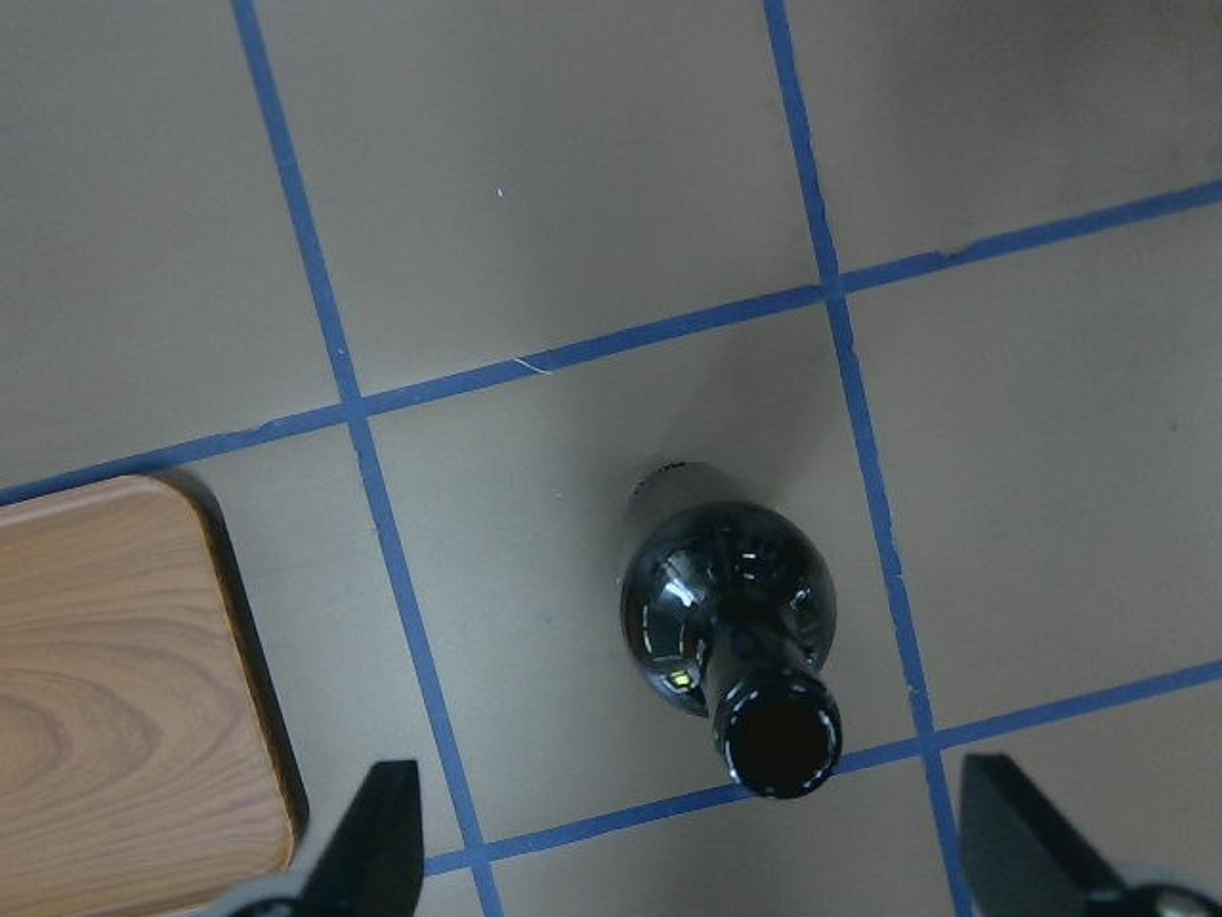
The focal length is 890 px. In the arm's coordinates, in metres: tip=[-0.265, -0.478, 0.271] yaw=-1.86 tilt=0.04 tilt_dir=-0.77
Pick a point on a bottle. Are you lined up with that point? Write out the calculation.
Bottle: at (728, 600)
Spot straight below the gripper: (651, 611)
Error right in the picture ≈ 0.022 m
Error up in the picture ≈ 0.006 m
Picture right, in the arm's axes = (cos(yaw), sin(yaw)) = (cos(-1.86), sin(-1.86)) = (-0.285, -0.958)
Picture up, in the arm's axes = (-sin(yaw), cos(yaw)) = (0.958, -0.285)
Move = error right * picture right + error up * picture up = 0.022 * (-0.285, -0.958) + 0.006 * (0.958, -0.285) = (-0.001, -0.023) m
Goal = tip + move = (-0.265, -0.478) + (-0.001, -0.023) = (-0.266, -0.501) m
Length of the move = sqrt((-0.001)^2 + (-0.023)^2) = 0.023 m
Lined up (within 0.02 m)? 0.023 >= 0.02, so no
